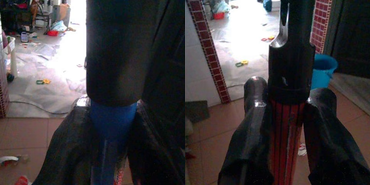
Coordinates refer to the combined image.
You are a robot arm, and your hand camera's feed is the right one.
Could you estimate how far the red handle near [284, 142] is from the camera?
Approximately 9.6 cm.
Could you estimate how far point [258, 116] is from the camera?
Approximately 6.9 cm.
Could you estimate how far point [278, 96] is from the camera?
Approximately 7.9 cm.
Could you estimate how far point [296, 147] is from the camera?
Approximately 10.4 cm.
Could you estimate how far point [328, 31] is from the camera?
Approximately 124.1 cm.
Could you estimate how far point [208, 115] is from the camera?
Approximately 107.4 cm.
